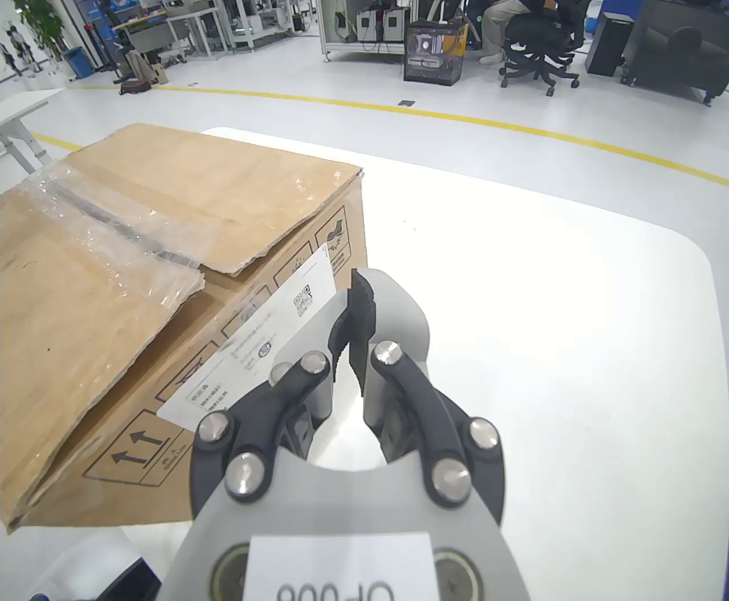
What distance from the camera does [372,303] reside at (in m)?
0.101

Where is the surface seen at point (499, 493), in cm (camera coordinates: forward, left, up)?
(5.8, -3.2, -4.6)

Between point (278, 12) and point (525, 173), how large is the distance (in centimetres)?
492.2

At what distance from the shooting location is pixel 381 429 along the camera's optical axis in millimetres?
92

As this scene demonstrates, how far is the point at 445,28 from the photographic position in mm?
2145

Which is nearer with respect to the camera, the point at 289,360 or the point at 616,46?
the point at 289,360

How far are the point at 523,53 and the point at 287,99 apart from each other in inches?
84.54

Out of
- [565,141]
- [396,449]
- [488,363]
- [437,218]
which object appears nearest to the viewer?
[396,449]

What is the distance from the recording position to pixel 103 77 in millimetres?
3860

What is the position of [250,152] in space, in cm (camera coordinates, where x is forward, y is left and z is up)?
(21.8, 8.6, 11.1)

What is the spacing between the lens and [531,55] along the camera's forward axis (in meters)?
2.257

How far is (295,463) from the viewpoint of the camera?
61mm

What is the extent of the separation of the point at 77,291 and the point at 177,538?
0.682ft

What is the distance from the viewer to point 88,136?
97.46 inches

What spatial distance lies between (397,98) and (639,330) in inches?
103.61

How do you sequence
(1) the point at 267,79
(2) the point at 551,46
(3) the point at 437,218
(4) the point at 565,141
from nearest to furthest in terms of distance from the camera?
(3) the point at 437,218 < (4) the point at 565,141 < (2) the point at 551,46 < (1) the point at 267,79

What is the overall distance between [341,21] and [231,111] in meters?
1.671

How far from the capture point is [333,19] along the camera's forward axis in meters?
2.835

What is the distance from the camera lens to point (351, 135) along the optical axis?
195.5 cm

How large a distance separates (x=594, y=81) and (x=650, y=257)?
3398 mm

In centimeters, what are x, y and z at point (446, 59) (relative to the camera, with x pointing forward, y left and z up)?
(228.1, -79.2, 202.0)

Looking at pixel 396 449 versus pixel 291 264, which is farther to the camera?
pixel 291 264

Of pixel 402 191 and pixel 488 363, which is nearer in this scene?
pixel 488 363
